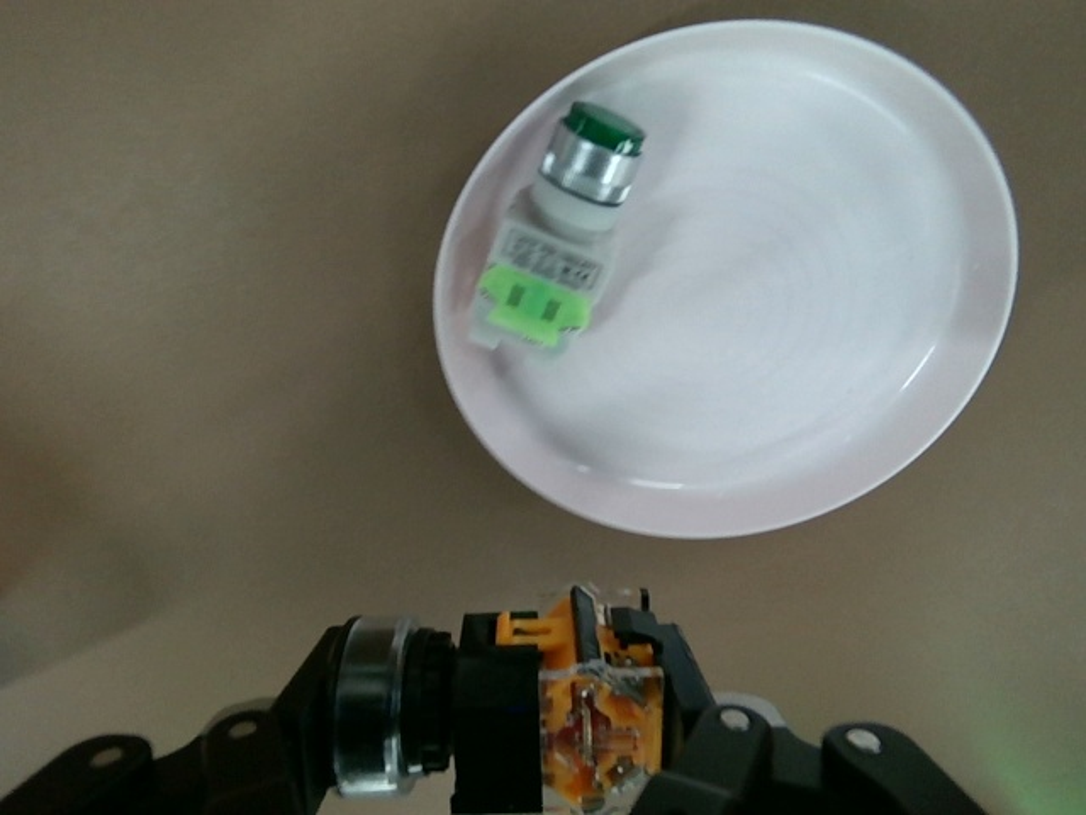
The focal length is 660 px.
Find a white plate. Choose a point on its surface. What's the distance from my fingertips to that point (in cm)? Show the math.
Where the fingertips would meet: pixel (503, 649), depth ≈ 16.4 cm
White plate: pixel (805, 309), depth ≈ 22.7 cm
Forward = object depth − fingertip depth = 22.7 − 16.4 = 6.3 cm
Right of the fingertips ≈ 10.1 cm
Down from the fingertips ≈ -9.5 cm
Distance = √(forward² + right² + down²) = √(6.3² + 10.1² + (-9.5)²) = 15.2 cm
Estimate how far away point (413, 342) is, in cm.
25.2
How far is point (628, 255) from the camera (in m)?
0.224
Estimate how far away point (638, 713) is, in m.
0.124
